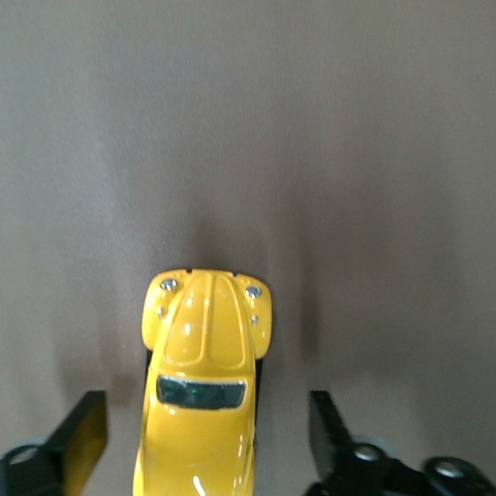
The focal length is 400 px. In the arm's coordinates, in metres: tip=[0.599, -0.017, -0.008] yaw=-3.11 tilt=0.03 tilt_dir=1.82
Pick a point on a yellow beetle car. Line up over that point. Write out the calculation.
Yellow beetle car: at (206, 328)
Where the gripper would land: (208, 403)
Offset right in the picture: about 0.002 m
Offset up in the picture: about 0.042 m
Picture right, in the arm's axes = (cos(yaw), sin(yaw)) = (cos(-3.11), sin(-3.11)) = (-1.000, -0.032)
Picture up, in the arm's axes = (-sin(yaw), cos(yaw)) = (0.032, -1.000)
Move = offset right * picture right + offset up * picture up = 0.002 * (-1.000, -0.032) + 0.042 * (0.032, -1.000) = (-0.001, -0.042) m
New position = tip + move = (0.599, -0.017) + (-0.001, -0.042) = (0.598, -0.059) m
Distance to move = sqrt((-0.001)^2 + (-0.042)^2) = 0.042 m
Already lined up (within 0.02 m)? 0.042 >= 0.02, so no
